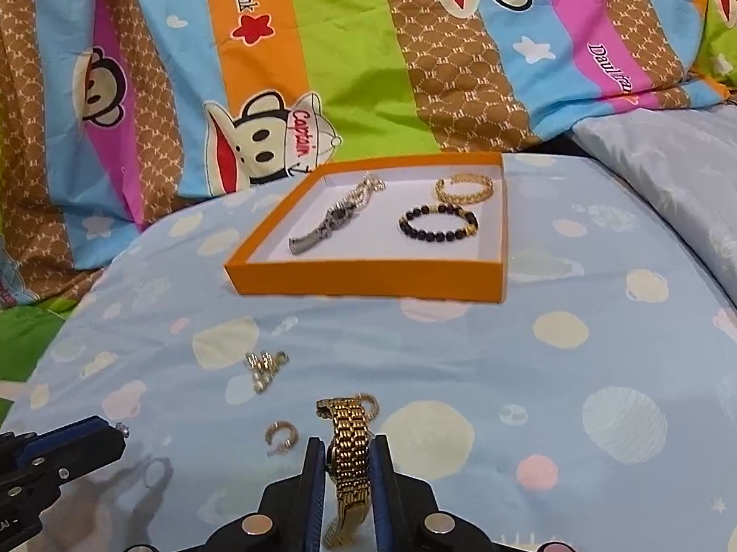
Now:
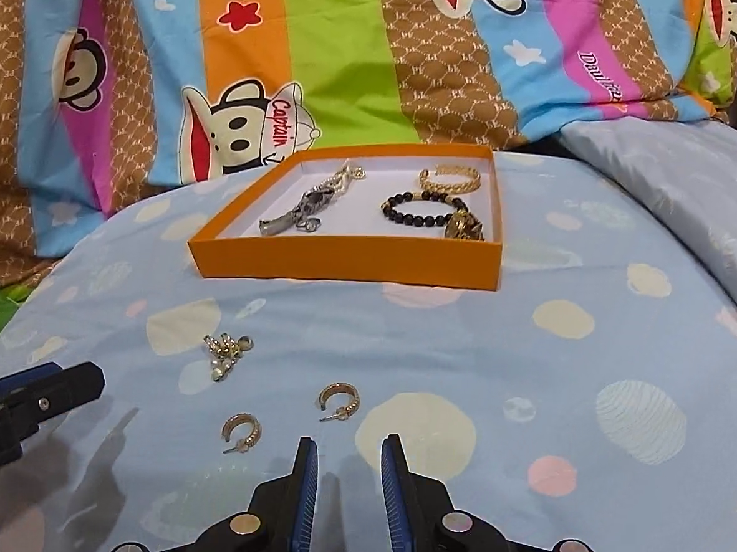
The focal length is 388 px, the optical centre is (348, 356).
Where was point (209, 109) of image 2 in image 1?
[232, 123]
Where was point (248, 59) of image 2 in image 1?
[265, 71]
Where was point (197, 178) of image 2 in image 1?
[226, 190]
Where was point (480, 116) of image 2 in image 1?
[493, 118]
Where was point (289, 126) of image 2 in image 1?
[311, 136]
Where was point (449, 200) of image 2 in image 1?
[462, 213]
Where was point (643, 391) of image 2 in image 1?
[628, 397]
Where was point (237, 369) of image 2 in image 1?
[275, 382]
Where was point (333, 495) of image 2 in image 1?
hidden
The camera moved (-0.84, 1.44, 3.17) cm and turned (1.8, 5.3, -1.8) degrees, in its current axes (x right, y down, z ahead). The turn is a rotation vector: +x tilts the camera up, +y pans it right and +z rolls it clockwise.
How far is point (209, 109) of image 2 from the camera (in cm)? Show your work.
Match in image 1: (232, 123)
Lens distortion: too large to triangulate
Depth ~ 44.1 cm
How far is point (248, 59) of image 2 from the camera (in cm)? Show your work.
Match in image 1: (265, 71)
Lens distortion: too large to triangulate
Depth ~ 43.0 cm
